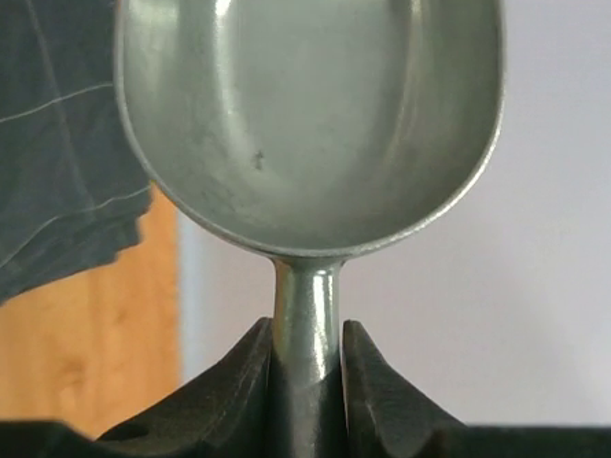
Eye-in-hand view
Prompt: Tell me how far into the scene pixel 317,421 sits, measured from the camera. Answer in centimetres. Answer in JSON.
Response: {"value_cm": 7.8}

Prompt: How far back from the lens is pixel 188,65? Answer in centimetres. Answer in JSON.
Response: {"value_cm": 13.3}

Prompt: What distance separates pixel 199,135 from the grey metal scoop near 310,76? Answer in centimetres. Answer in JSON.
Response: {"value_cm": 3.5}

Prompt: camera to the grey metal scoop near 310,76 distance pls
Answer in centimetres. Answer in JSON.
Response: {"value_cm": 14.4}

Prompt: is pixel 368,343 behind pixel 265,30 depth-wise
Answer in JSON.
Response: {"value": false}

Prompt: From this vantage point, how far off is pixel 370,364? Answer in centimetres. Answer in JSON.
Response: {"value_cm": 10.4}

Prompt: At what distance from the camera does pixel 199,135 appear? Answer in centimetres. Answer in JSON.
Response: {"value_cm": 13.2}

